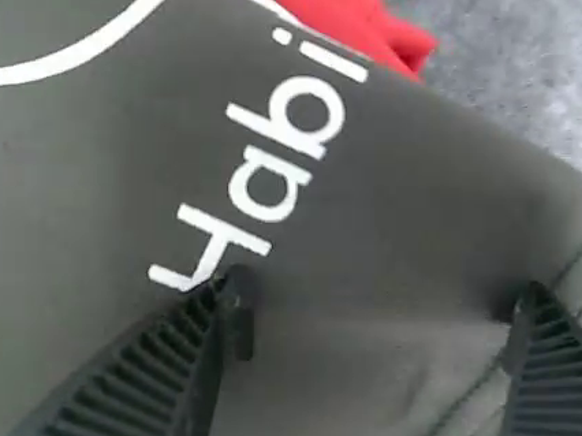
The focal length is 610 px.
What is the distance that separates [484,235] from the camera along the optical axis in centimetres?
11.6

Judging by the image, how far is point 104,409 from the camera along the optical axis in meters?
0.090

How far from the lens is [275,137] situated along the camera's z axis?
0.113 meters

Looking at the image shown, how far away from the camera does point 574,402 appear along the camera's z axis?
0.091 meters

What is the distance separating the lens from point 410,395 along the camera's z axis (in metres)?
0.127

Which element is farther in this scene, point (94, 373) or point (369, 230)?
point (369, 230)

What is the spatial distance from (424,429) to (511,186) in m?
0.054

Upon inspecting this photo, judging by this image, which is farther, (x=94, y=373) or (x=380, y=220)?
(x=380, y=220)

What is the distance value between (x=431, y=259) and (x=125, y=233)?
0.059 meters

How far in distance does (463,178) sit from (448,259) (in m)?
0.017

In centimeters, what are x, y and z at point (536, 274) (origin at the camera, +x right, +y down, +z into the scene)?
(4.7, 1.1, 11.7)

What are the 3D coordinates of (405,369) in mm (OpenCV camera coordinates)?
(23, 31, 126)

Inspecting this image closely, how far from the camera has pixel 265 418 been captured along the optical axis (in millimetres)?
127

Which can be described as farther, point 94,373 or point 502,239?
point 502,239

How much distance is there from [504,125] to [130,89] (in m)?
0.112

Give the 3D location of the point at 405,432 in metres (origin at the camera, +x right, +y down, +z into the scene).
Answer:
(0.023, 0.044, 0.129)

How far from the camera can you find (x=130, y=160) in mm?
115

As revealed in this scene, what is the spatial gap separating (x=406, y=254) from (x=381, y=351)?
0.021m

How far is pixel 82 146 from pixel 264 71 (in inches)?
1.42

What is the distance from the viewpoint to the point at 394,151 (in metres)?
0.112

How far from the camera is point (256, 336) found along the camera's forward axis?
0.405 feet
